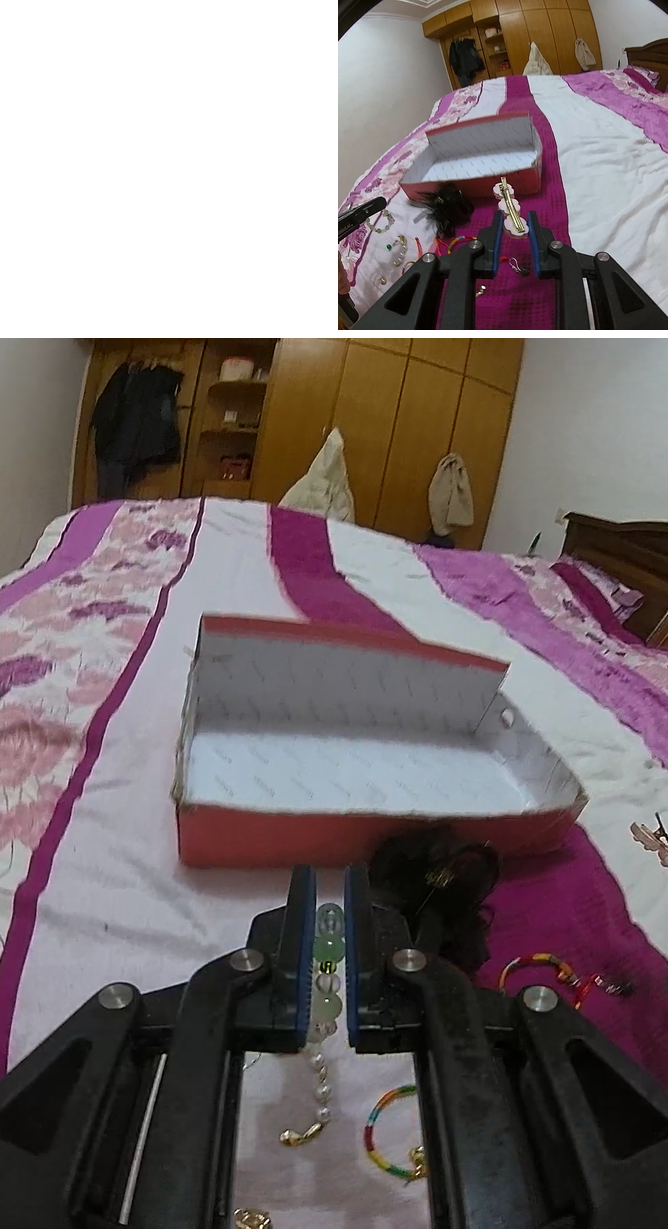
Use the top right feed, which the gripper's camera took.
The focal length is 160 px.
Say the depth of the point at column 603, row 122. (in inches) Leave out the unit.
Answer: 15.1
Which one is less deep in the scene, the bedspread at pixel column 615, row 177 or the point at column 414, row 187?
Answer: bedspread at pixel column 615, row 177
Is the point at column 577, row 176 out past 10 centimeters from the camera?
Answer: yes
